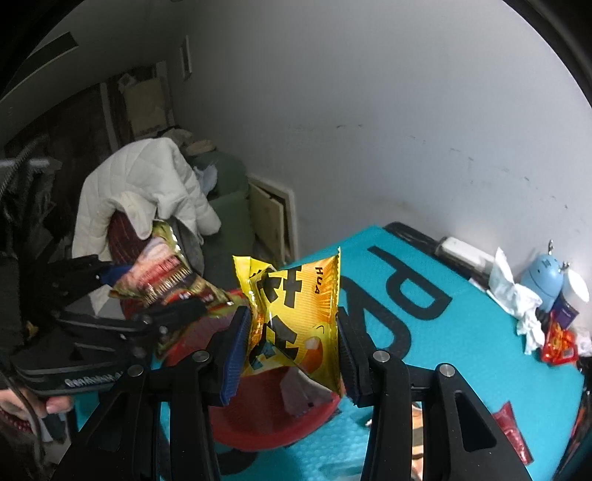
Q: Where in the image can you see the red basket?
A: [259, 426]
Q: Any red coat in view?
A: No
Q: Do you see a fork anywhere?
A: No
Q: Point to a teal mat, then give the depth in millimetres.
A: [463, 352], 213 mm
